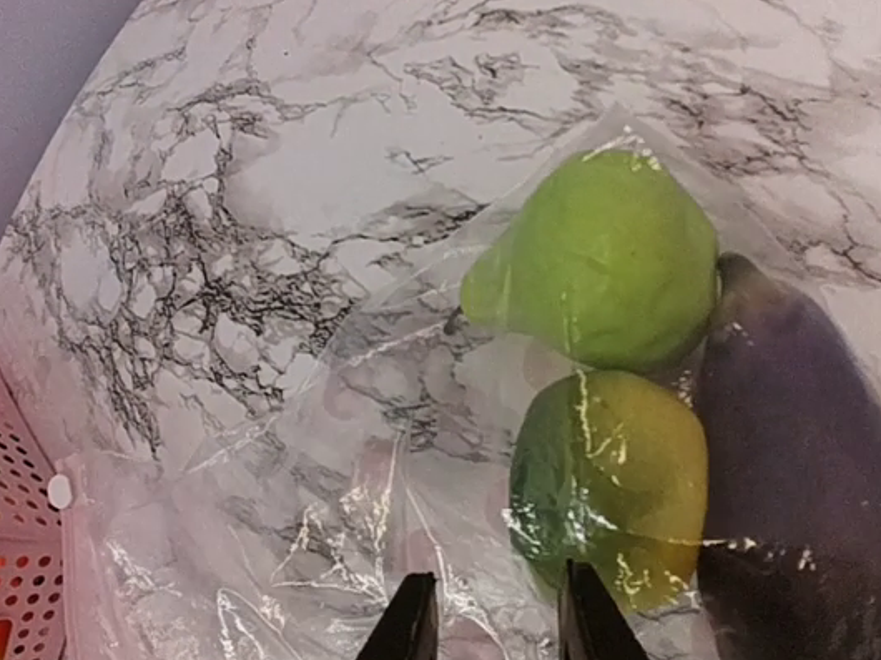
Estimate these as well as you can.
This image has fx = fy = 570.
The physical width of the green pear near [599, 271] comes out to 6.7 centimeters.
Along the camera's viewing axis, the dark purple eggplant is 10.9 centimeters out.
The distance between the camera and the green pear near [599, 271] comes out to 15.3 centimeters.
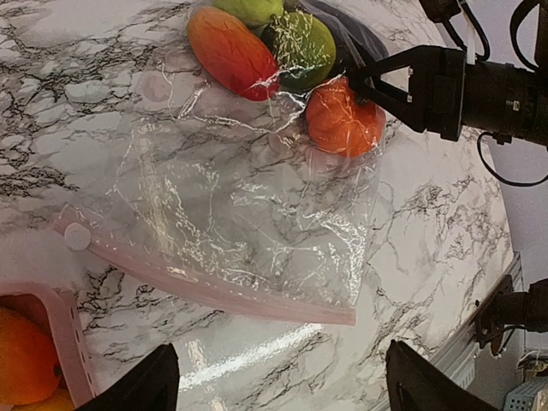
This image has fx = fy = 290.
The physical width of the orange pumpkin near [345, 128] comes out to 7.6 centimeters.
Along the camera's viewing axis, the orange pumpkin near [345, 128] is 24.9 centimeters out.
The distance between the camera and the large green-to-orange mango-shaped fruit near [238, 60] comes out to 21.1 centimeters.
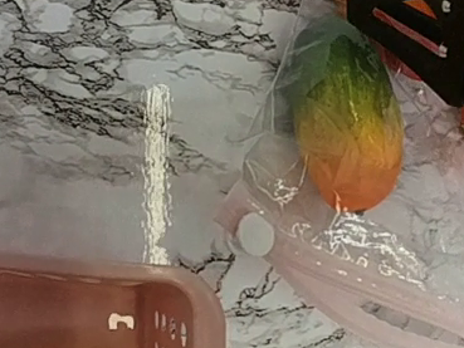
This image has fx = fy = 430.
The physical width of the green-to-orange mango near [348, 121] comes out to 5.7 centimeters.
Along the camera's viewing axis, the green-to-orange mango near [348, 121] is 21.1 centimeters out.
